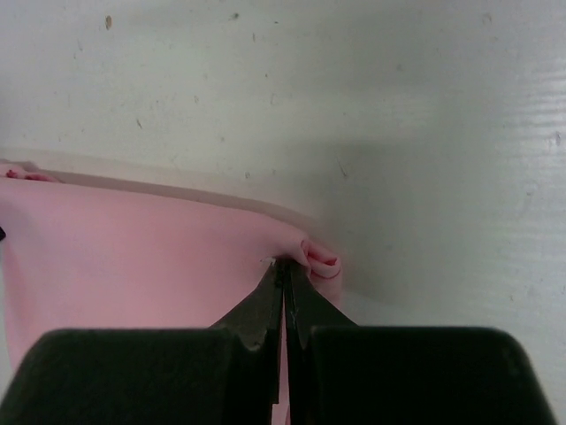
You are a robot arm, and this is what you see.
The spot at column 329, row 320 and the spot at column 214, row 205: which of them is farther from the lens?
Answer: The spot at column 214, row 205.
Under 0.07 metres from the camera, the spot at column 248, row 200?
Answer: Nope.
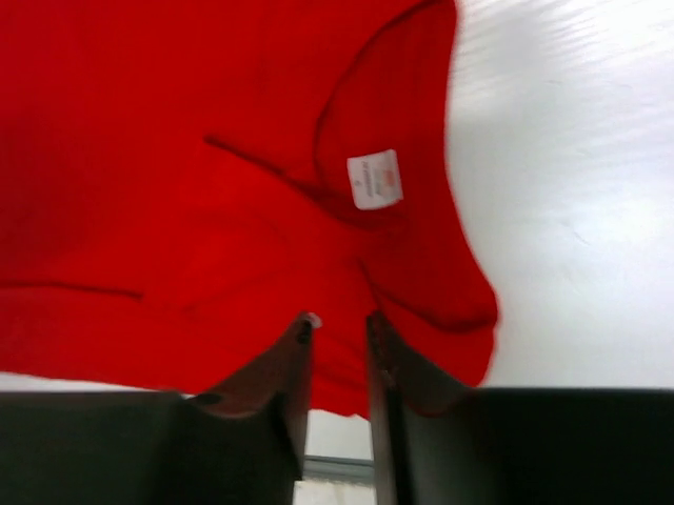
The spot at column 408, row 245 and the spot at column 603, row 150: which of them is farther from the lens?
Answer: The spot at column 408, row 245.
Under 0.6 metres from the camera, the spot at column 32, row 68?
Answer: Yep.
